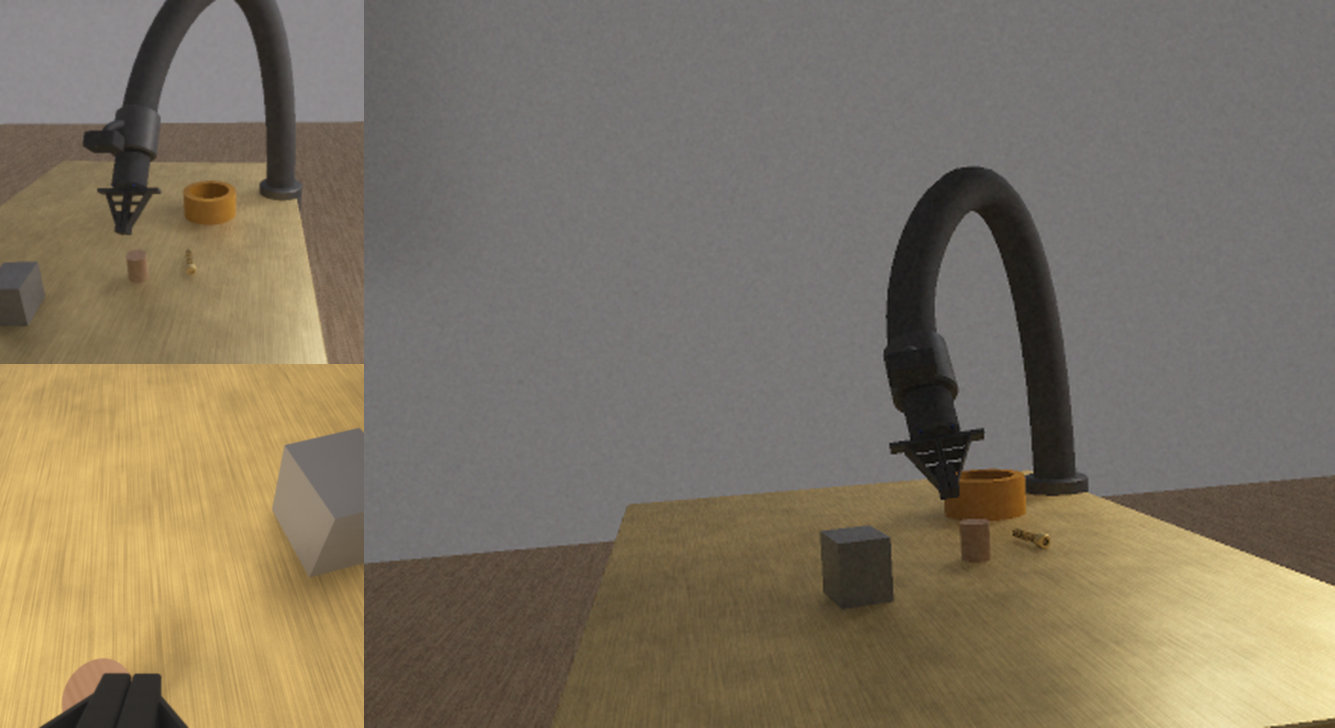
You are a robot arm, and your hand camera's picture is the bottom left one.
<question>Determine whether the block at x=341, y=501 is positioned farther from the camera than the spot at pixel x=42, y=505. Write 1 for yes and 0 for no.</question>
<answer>0</answer>
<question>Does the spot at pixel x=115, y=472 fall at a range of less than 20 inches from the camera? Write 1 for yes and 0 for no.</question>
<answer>1</answer>
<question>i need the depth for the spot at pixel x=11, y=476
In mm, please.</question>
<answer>289 millimetres</answer>
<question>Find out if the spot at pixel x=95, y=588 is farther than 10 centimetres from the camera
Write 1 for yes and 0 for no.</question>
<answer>1</answer>
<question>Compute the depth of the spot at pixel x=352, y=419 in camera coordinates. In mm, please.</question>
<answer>292 millimetres</answer>
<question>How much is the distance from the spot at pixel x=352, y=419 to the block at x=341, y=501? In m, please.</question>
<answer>0.172 metres</answer>
